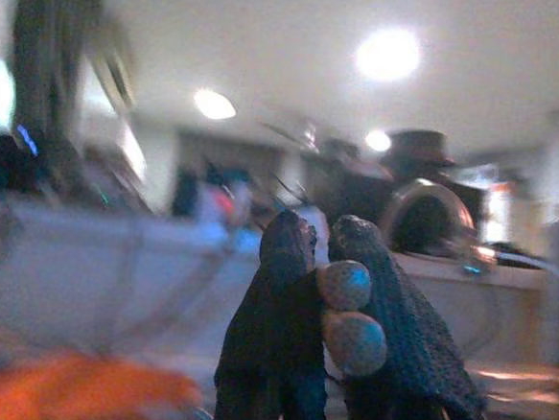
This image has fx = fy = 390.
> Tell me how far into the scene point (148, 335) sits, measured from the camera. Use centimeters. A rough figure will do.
53 cm.
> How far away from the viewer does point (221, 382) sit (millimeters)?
61 mm.
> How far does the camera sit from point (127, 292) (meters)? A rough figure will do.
0.53 m.
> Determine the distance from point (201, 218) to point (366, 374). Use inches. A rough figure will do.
23 in.
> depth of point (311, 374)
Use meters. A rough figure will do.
0.06 m.
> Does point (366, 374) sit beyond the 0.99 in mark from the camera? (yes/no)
Yes.
